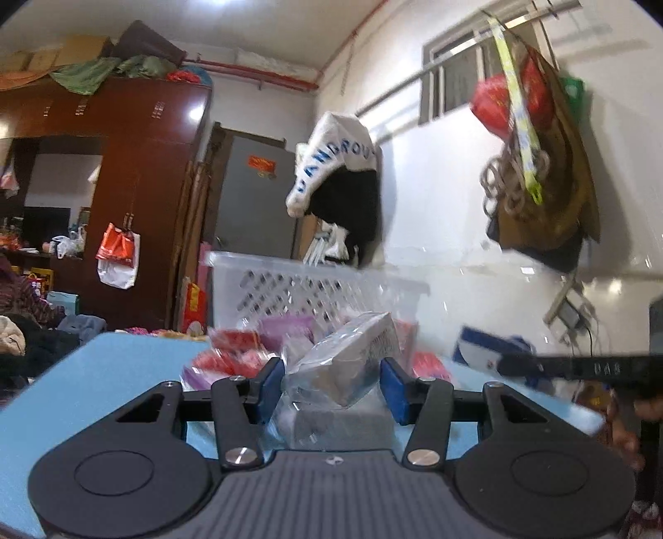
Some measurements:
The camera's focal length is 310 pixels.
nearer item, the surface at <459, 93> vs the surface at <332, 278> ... The surface at <332, 278>
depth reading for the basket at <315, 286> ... 34.4 cm
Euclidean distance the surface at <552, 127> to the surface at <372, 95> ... 153.2 cm
